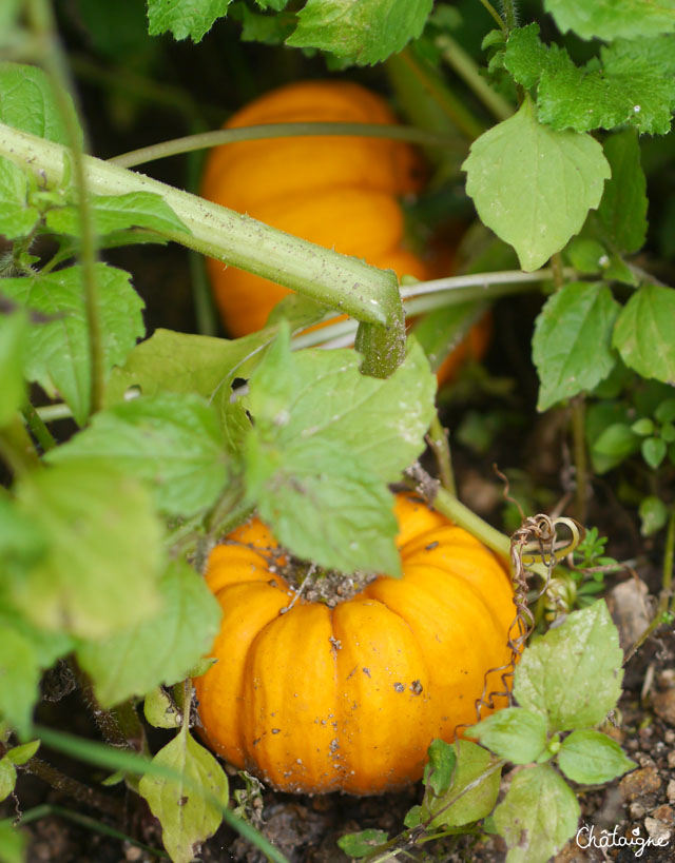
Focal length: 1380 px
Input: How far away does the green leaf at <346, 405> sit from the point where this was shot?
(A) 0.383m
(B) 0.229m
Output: A
